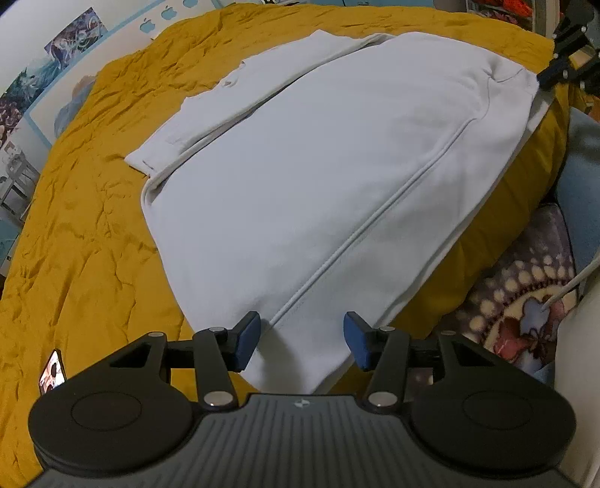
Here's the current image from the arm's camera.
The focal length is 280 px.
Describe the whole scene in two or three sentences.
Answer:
A white garment is laid out on a bed with a mustard-yellow quilted cover. A black gripper reaches in from the bottom of the view, and another dark gripper-like device is at the upper right, by the garment's edge. A patterned rug or mat lies on the floor beside the bed, and colourful pictures hang on the wall at the upper left.
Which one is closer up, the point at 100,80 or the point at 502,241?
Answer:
The point at 502,241.
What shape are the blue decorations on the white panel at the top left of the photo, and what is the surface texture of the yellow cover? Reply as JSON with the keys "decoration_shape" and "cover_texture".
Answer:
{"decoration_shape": "heart", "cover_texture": "quilted and wrinkled"}
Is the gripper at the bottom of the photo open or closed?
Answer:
Open
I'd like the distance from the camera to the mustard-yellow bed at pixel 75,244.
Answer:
35.5 centimetres.
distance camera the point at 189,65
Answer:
77.3 centimetres.
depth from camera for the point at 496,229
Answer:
22.2 centimetres.
